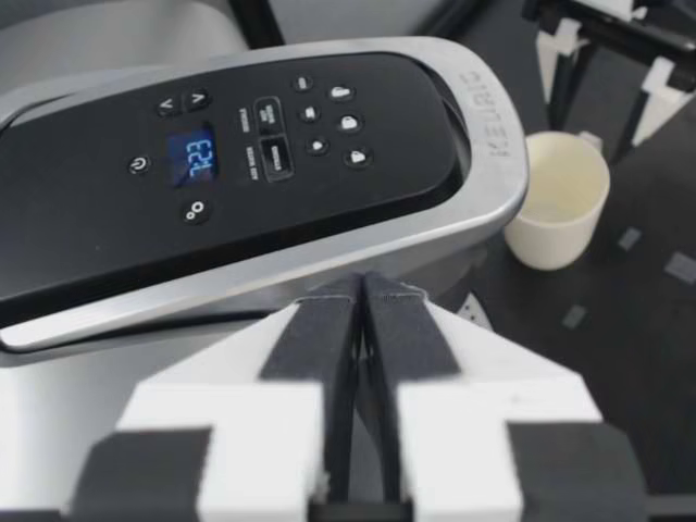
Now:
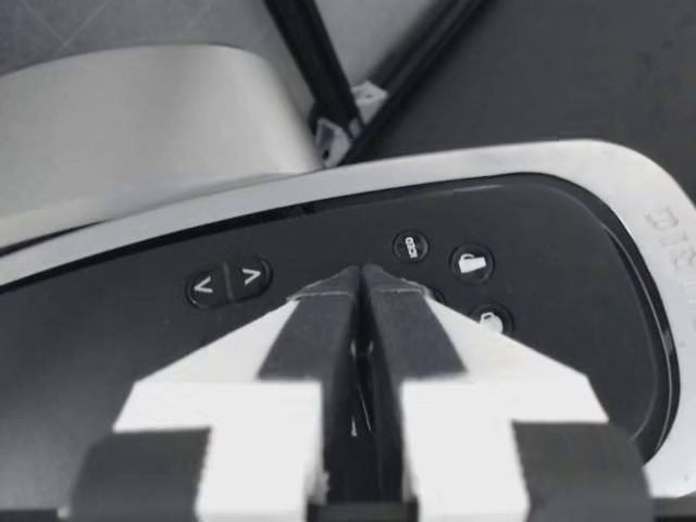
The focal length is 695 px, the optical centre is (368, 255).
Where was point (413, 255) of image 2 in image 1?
[304, 87]
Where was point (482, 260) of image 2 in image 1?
[347, 90]
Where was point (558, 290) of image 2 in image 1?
[395, 108]
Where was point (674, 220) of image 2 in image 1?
[478, 78]
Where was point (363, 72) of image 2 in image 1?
hidden
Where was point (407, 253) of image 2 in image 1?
[299, 86]
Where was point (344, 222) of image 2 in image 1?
[261, 72]
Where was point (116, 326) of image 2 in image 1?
[106, 129]
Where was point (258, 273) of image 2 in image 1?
[202, 96]
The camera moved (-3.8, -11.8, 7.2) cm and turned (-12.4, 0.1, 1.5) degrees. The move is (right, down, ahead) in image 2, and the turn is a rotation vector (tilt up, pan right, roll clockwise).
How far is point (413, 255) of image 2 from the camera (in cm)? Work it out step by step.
In image 1: (304, 87)
Lens distortion: small
With the camera's turn undone = (304, 87) rotated by (12.4, -0.1, -1.5) degrees = (291, -82)
Shift in y = -82 - 255 = -337 px
Pixels from centre = -82 - 255 = -337 px
Depth = (focal length * move down - pixels from centre * move ahead) / shift = (695 * (-11.8) - (-337) * 7.2) / (-337) = (-8201 - (-2426.4)) / (-337) = -5774.6 / (-337) = 17.1 cm
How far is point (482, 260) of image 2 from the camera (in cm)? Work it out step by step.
In image 1: (347, 90)
Lens distortion: small
With the camera's turn undone = (347, 90) rotated by (12.4, -0.1, -1.5) degrees = (337, -80)
Shift in y = -80 - 260 = -340 px
Pixels from centre = -80 - 255 = -335 px
Depth = (focal length * move down - pixels from centre * move ahead) / shift = (695 * (-11.8) - (-335) * 7.2) / (-340) = (-8201 - (-2412)) / (-340) = -5789 / (-340) = 17.0 cm
